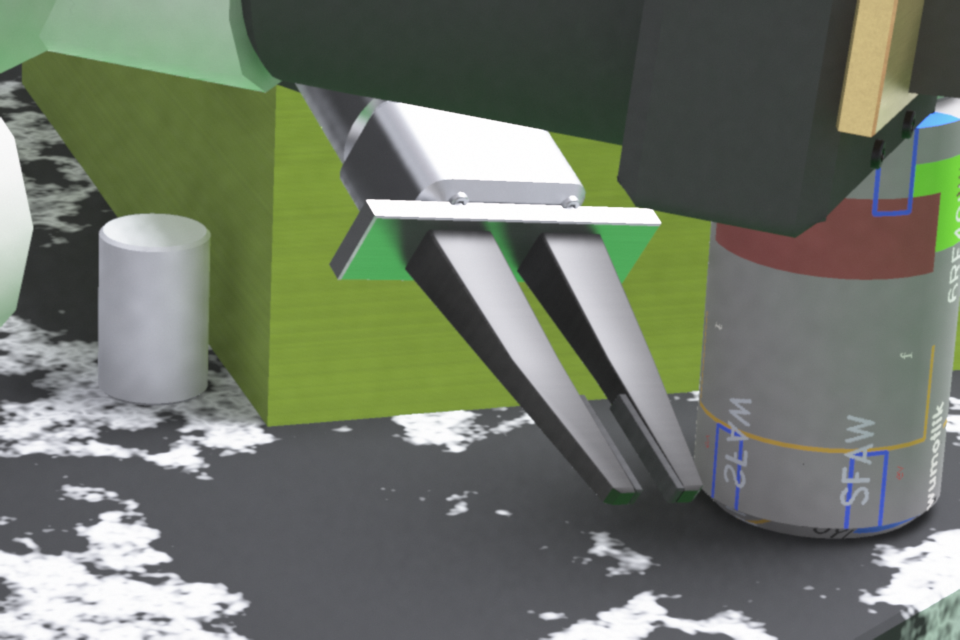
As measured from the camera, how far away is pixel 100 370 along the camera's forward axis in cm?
113.8

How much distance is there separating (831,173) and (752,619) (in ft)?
1.603

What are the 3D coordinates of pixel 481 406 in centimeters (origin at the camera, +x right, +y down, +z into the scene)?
(0.1, 2.9, 114.2)

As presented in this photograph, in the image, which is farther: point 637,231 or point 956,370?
point 956,370

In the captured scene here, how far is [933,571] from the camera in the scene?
1.035 meters

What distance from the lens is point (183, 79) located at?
119.6 centimetres

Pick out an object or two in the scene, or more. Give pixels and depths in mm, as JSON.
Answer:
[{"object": "jar", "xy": [837, 352], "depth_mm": 1027}]

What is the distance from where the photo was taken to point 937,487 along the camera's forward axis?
1.068m

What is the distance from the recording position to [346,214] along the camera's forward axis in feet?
3.617

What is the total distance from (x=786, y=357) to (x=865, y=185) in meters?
0.059

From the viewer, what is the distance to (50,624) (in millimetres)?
973

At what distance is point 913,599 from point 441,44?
19.08 inches

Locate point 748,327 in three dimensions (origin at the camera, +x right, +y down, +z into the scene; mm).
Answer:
(81, 2, 1037)

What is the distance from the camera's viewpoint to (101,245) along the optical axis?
3.685ft

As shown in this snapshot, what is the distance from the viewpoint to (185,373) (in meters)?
1.131

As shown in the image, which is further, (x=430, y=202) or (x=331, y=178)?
(x=331, y=178)

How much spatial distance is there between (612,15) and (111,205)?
0.783m

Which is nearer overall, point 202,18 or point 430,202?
point 202,18
